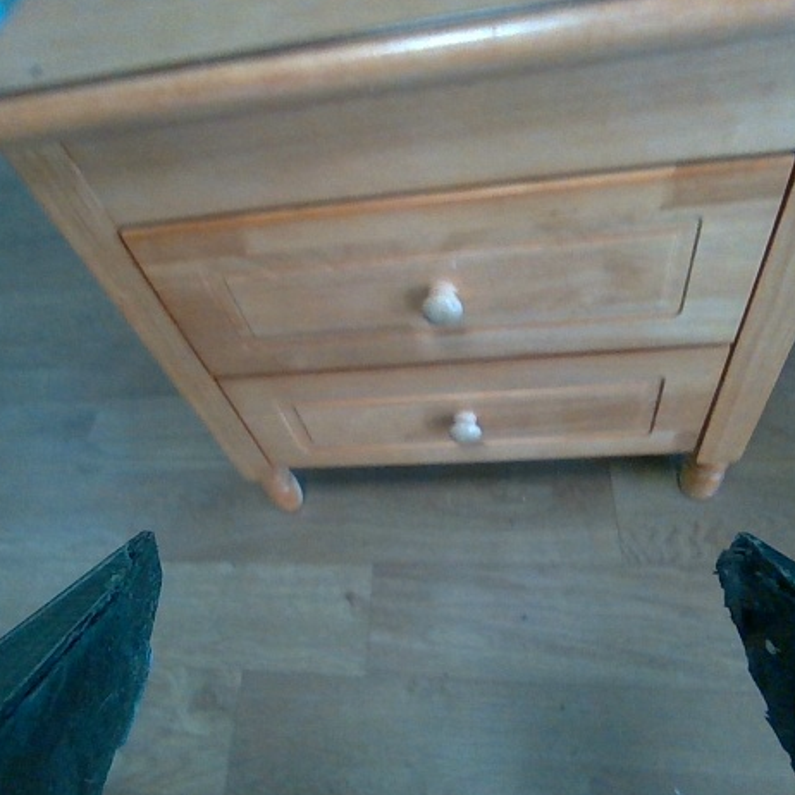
- If this image were displayed mirrored, would the part of the top drawer at (714, 102) show up on the right or left half?
- Left.
- Suppose you stand behind the camera facing the same way. Which shoulder, left or right, is the top drawer at (714, 102) farther from?
- Left.
